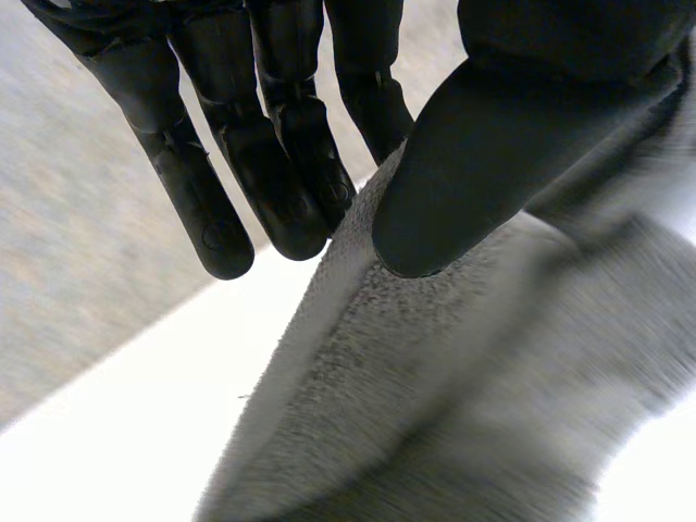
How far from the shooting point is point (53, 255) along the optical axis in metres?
0.522

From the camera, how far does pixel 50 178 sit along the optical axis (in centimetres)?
50.6

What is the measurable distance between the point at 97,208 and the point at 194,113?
173mm

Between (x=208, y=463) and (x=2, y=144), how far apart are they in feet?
1.414

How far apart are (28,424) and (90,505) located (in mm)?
235

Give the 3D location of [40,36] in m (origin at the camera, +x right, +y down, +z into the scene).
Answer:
(-0.346, -0.257, 0.476)

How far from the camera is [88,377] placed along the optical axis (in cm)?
53.9

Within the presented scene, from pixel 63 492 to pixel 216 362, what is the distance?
6.50 inches

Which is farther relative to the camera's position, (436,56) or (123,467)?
(436,56)

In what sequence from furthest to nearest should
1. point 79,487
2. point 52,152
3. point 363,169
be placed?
point 363,169 > point 52,152 > point 79,487

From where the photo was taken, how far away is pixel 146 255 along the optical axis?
569 mm

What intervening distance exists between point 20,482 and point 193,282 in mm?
285

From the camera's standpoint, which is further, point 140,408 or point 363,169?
point 363,169

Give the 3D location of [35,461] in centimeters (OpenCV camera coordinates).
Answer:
(-31.4, 19.7, 42.3)

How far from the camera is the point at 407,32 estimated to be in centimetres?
67.8

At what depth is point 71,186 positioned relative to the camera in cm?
51.7

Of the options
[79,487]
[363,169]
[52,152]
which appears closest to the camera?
[79,487]

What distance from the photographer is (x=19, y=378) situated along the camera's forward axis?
528 millimetres

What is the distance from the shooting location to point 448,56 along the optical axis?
720 millimetres

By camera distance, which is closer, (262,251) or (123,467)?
(123,467)

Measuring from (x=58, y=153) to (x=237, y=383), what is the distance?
358 mm

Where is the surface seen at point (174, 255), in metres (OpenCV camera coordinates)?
(-0.240, -0.013, 0.585)

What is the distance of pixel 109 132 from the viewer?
52.4 centimetres
